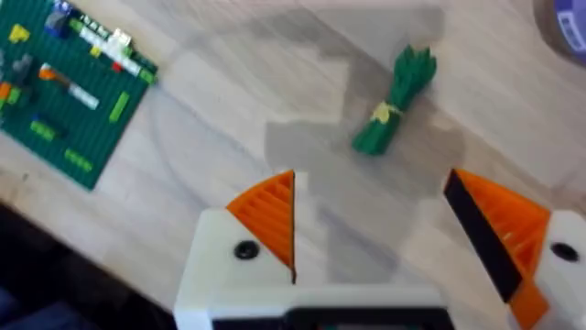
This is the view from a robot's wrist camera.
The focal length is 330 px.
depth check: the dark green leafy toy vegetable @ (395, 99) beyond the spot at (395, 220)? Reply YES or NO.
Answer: NO
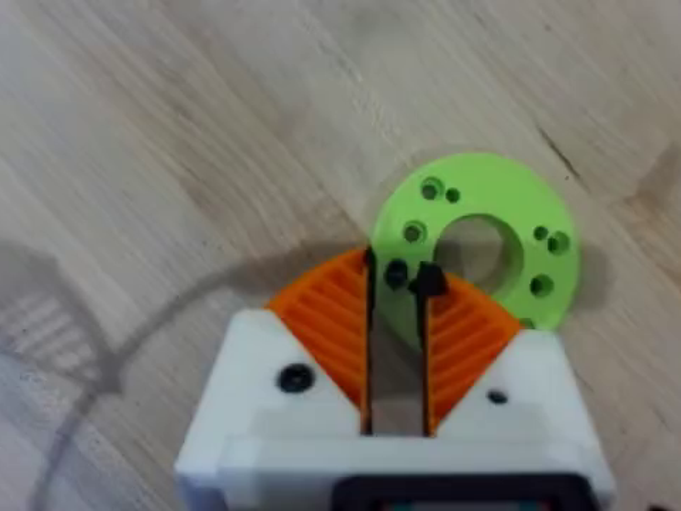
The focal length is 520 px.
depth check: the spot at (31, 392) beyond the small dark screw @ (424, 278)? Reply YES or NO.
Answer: YES
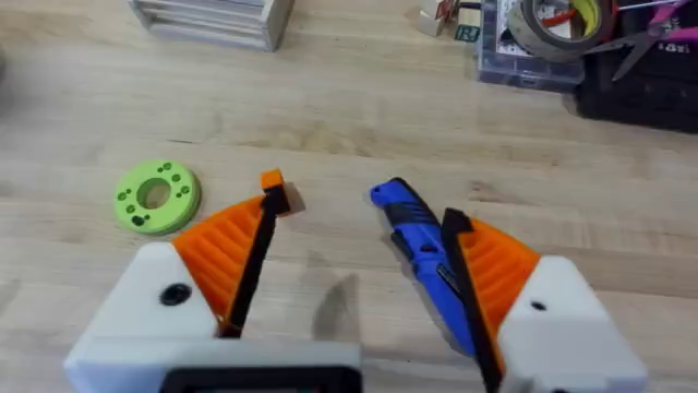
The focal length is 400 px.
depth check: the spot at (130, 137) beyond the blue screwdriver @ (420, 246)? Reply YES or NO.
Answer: YES
